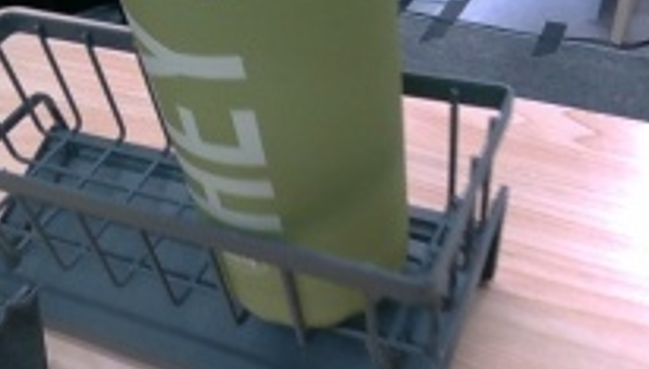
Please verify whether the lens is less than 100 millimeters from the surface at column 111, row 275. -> No.
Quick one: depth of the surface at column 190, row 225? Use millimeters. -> 206 millimeters.
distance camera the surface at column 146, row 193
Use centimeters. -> 31.0 centimeters.
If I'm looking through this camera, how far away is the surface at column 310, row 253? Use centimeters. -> 18.9 centimeters.
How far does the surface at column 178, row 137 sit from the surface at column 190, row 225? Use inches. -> 1.2 inches.
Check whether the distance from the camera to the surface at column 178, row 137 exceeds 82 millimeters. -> Yes.
